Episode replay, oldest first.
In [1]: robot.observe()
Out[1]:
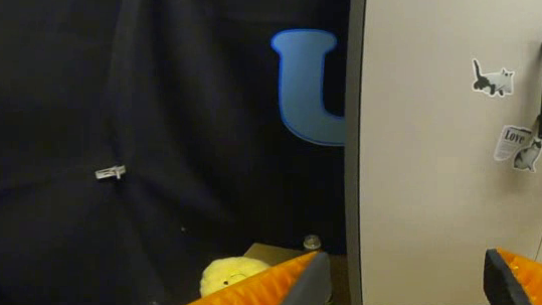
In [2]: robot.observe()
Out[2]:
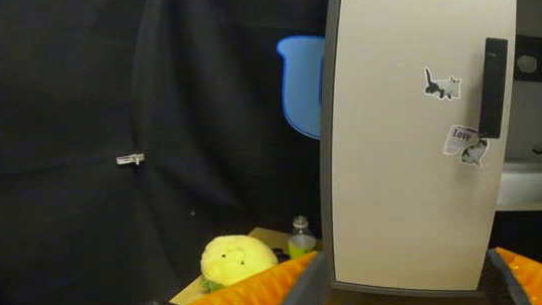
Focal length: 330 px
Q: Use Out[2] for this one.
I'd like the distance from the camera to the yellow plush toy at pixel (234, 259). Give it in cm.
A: 70.1 cm, roughly.
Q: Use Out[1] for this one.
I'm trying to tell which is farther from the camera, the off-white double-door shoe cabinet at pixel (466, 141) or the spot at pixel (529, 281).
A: The off-white double-door shoe cabinet at pixel (466, 141), by depth.
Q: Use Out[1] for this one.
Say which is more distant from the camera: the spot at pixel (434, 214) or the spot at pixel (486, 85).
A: The spot at pixel (434, 214) sits farther back.
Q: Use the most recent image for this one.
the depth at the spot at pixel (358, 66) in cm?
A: It's 42.1 cm away.
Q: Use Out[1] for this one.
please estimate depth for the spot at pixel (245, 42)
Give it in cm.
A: The spot at pixel (245, 42) sits about 79.0 cm away.
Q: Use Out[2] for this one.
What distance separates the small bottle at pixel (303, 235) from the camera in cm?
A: It's roughly 68.7 cm from the lens.
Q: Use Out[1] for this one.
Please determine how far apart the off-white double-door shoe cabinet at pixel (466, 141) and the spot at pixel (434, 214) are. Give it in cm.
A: Approximately 11.6 cm.
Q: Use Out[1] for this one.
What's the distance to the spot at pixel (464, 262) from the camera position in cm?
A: Roughly 37.2 cm.
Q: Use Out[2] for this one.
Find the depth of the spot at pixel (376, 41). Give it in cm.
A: Around 39.9 cm.
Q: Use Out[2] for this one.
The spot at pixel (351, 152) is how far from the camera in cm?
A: 46.4 cm.
